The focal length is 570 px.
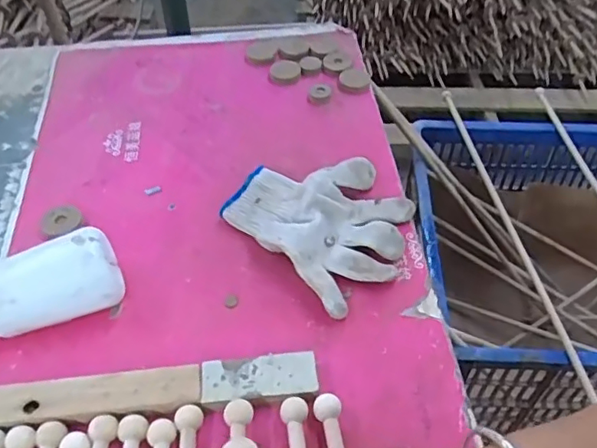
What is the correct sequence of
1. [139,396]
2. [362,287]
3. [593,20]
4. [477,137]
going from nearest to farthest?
[139,396], [362,287], [477,137], [593,20]

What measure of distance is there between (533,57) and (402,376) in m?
1.344

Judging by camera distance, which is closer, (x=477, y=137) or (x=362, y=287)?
(x=362, y=287)

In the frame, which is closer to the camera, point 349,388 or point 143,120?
point 349,388

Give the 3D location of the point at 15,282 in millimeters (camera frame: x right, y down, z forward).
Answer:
(-199, 41, 418)

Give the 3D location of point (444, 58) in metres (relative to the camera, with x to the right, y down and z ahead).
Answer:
(0.398, -0.451, 1.543)

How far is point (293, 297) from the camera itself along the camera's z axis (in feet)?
1.522

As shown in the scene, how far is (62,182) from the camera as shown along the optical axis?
1.812 ft

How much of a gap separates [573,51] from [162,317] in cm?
138.2

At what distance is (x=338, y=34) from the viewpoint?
0.696 meters

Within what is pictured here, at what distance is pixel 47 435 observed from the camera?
38.6cm

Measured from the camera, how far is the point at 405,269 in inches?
18.86

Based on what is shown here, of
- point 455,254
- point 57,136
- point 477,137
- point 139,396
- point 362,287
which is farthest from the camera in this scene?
point 455,254

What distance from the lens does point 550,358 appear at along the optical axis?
0.696 meters

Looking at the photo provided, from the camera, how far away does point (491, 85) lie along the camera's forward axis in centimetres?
153.0

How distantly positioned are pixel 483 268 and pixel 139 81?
2.440 ft

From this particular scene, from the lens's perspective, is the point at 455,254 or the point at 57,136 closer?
the point at 57,136

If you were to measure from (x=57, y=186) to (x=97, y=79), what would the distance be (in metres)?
0.169

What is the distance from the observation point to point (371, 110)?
620mm

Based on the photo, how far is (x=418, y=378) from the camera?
41.9 centimetres

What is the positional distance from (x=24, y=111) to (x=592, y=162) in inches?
36.19

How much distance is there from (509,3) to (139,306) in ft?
4.411

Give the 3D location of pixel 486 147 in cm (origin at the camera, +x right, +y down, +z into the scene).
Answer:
(34.1, -13.8, 102.0)
